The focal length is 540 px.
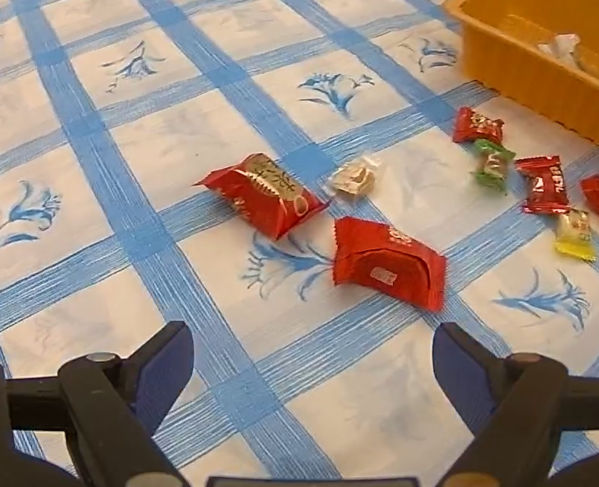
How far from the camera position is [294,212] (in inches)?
11.78

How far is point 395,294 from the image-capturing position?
0.952 feet

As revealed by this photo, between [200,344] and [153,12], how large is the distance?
0.33 metres

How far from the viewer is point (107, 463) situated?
0.07 meters

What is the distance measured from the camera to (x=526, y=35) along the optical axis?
18.98 inches

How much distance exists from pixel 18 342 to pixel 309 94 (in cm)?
26.6

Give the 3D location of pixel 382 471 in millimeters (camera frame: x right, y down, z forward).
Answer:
(38, 107, 236)

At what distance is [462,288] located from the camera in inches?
11.82

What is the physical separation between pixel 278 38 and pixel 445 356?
14.77 inches

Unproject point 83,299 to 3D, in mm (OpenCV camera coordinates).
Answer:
(-118, 32, 279)

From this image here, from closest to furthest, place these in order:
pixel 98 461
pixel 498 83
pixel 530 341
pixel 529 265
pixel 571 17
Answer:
pixel 98 461
pixel 530 341
pixel 529 265
pixel 498 83
pixel 571 17

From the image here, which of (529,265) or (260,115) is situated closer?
(529,265)

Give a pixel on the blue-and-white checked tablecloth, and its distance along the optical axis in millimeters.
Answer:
(36,118), 360 millimeters

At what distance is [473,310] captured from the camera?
292 mm

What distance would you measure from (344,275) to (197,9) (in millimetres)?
315

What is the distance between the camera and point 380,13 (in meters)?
0.48

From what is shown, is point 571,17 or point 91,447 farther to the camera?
point 571,17

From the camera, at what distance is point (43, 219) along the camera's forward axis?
1.009 ft
